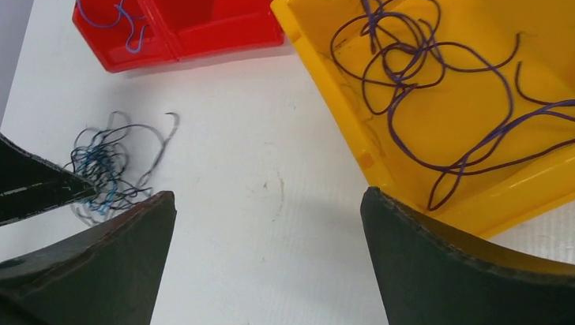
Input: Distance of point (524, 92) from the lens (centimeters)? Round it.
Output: About 21 cm
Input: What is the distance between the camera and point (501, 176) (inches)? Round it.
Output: About 8 in
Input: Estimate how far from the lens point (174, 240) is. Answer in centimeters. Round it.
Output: About 33 cm
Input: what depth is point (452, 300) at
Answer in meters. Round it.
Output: About 0.08 m
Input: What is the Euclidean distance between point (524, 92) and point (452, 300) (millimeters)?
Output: About 178 mm
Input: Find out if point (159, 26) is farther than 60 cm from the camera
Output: No
